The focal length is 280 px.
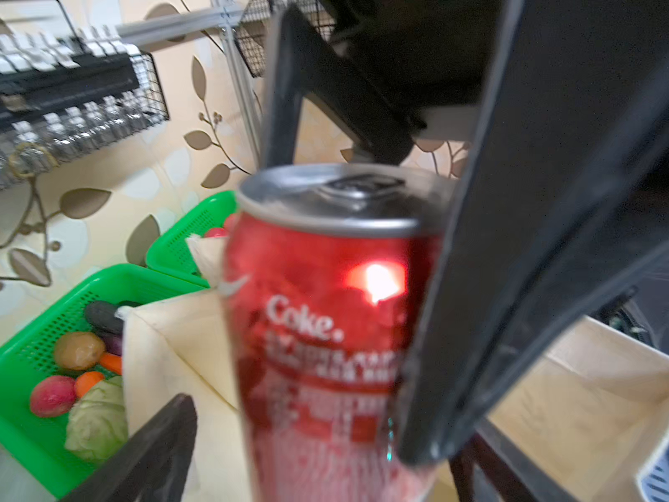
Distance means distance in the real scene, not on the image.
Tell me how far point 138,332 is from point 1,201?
0.414 m

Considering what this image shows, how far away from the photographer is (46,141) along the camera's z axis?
0.302 m

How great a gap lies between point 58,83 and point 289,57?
39.2 cm

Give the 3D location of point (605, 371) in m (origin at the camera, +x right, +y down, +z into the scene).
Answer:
(0.151, 0.063, 0.165)

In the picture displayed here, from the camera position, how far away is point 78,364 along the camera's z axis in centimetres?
41.9

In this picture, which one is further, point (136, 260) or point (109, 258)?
point (136, 260)

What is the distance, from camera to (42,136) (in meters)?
0.298

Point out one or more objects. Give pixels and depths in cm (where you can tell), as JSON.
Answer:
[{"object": "green basket", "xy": [6, 391], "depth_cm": 38.4}, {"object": "red drink can", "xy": [323, 331]}]

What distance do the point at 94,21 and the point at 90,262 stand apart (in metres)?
0.384

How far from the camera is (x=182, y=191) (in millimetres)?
658

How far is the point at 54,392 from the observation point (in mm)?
393

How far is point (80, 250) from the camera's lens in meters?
0.483

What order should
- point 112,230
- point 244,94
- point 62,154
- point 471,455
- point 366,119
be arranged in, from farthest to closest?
point 244,94
point 112,230
point 62,154
point 366,119
point 471,455

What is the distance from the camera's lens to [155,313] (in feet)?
0.654

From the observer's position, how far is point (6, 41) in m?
0.259

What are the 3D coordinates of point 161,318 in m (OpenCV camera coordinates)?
(-0.130, 0.047, 0.202)

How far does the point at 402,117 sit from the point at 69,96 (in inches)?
16.18

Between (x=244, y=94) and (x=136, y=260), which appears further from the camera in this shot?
(x=244, y=94)
